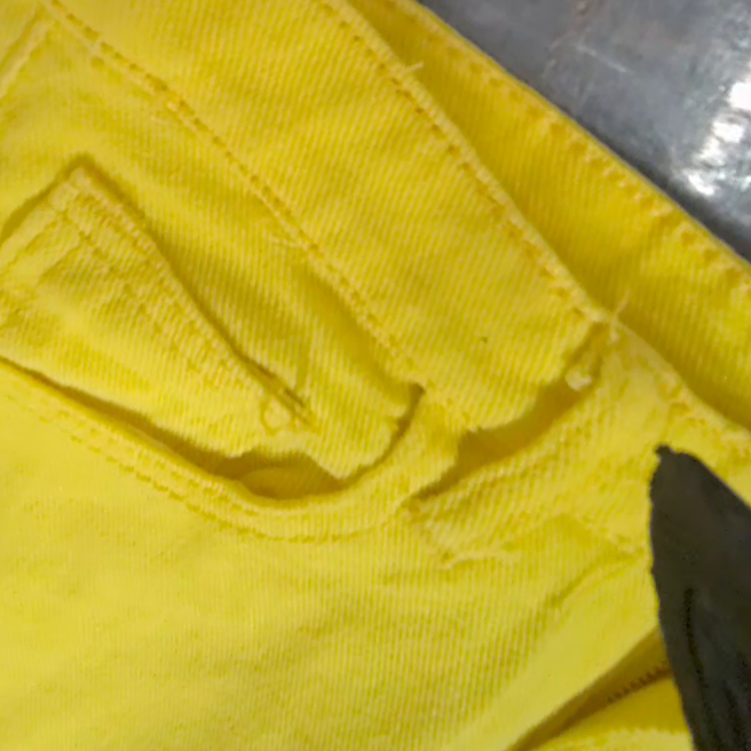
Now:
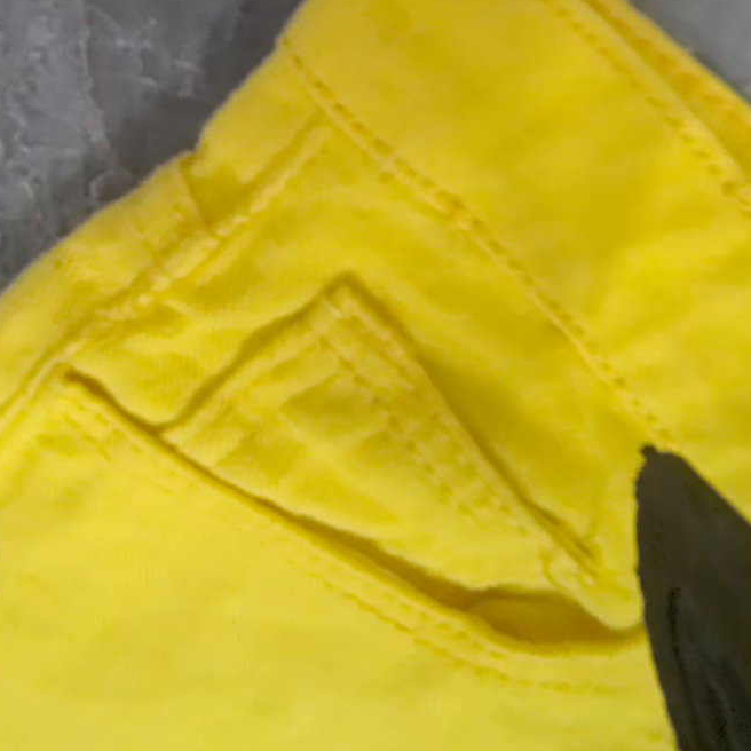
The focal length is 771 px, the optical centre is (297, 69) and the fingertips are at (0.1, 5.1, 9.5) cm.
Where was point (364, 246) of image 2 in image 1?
[89, 126]
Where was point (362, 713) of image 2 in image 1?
[157, 586]
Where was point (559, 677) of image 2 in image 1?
[303, 530]
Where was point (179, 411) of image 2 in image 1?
out of view
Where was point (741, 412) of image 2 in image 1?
[412, 274]
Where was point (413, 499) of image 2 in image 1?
[149, 358]
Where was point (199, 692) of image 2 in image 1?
[15, 574]
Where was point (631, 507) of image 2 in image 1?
[335, 365]
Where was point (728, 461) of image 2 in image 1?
[405, 319]
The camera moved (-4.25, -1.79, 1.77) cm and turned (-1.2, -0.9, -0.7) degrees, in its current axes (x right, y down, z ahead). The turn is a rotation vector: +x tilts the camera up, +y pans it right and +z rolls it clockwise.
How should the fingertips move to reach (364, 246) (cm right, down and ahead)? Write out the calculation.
Match in image 1: (89, 126)
Lens distortion: small
Without the rotation = (89, 126) rotated by (1.2, 0.9, 0.7) degrees = (102, 107)
Parallax in x = 102 - 364 = -262 px
Pixels from centre = 102 - 297 = -195 px
Depth = (focal length × move right - pixels from centre × move ahead) / parallax = (771 × (-4.25) - (-195) × 1.77) / (-262) = (-3276.75 - (-345.15)) / (-262) = -2931.6 / (-262) = 11.2 cm
Right of the camera ≈ 1.0 cm
Down from the camera ≈ 2.4 cm
From the fingertips = (right, down, depth) - fingertips = (1.0, 2.4, 11.2) - (0.1, 5.1, 9.5) = (0.9, -2.7, 1.7) cm
Would the fingertips close on that exact spot? no
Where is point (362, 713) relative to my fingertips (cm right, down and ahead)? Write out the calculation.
Match in image 1: (157, 586)
Lens distortion: small
Without the rotation = (157, 586) rotated by (1.2, 0.9, 0.7) degrees = (165, 560)
Parallax in x = 165 - 362 = -197 px
Pixels from centre = 165 - 297 = -132 px
Depth = (focal length × move right - pixels from centre × move ahead) / parallax = (771 × (-4.25) - (-132) × 1.77) / (-197) = (-3276.75 - (-233.64)) / (-197) = -3043.11 / (-197) = 15.4 cm
Right of the camera ≈ 1.3 cm
Down from the camera ≈ 12.0 cm
From the fingertips = (right, down, depth) - fingertips = (1.3, 12.0, 15.4) - (0.1, 5.1, 9.5) = (1.2, 6.9, 5.9) cm
Would the fingertips close on that exact spot? no
